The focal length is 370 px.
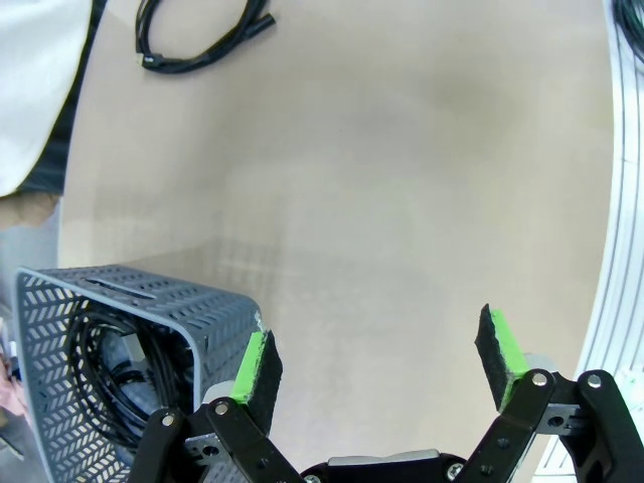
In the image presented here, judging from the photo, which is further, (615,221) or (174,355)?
(615,221)

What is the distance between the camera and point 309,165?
1.020 ft

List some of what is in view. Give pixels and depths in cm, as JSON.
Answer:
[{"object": "metal rail", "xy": [626, 200], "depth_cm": 36.5}]

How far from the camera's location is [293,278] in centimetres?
32.2

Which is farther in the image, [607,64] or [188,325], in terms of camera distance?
[607,64]

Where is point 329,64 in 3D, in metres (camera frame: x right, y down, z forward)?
(0.006, -0.164, 0.300)

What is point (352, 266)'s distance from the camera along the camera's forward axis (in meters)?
0.31

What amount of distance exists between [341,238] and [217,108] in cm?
17.3

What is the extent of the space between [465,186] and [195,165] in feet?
0.81

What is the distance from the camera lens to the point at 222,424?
85mm

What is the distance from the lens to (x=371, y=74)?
29.3 cm

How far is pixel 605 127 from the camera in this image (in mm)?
250

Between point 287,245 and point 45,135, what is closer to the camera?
point 287,245

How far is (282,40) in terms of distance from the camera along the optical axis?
0.31 metres

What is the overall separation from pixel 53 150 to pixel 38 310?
0.732 feet

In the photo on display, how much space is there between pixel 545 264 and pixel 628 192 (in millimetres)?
252

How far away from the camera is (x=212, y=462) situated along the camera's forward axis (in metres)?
0.09

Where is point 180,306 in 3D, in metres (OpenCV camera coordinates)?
(-0.105, 0.043, 0.254)
